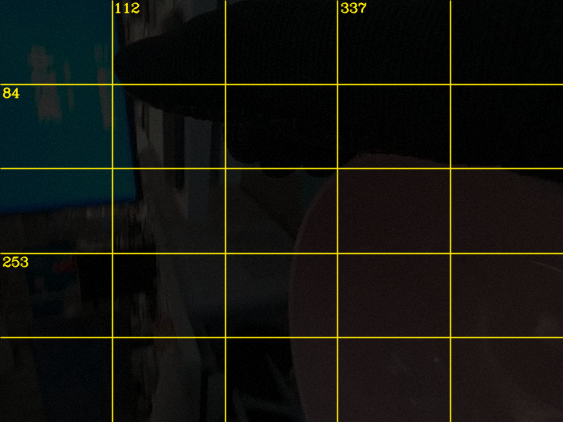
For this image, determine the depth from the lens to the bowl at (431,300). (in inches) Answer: 6.3 inches.
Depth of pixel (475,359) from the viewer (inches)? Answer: 5.8 inches.
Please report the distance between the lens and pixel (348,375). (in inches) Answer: 6.2 inches.
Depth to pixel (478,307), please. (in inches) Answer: 5.8 inches.
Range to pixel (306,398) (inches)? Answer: 6.1 inches.
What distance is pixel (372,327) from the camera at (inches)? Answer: 6.3 inches.
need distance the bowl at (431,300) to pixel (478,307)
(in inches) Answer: 0.8 inches.
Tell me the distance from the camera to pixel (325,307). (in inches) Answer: 6.3 inches.
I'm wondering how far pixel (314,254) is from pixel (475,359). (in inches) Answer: 3.2 inches.
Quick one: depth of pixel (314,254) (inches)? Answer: 6.0 inches.
